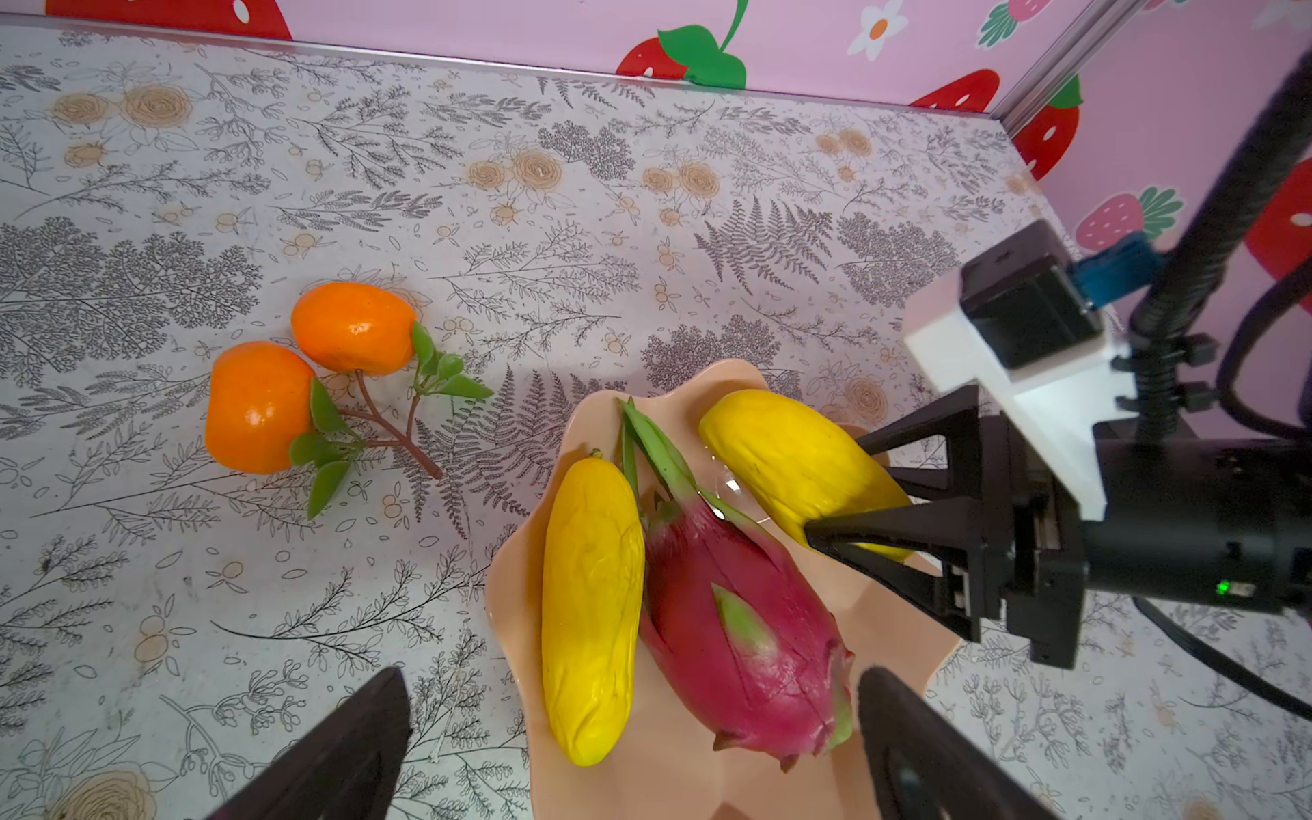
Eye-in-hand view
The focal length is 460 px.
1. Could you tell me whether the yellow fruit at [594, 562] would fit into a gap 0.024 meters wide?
No.
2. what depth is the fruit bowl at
0.229 meters.
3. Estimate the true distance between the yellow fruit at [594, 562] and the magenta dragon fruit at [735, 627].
0.067 meters.
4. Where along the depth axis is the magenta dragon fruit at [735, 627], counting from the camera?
0.199 meters.
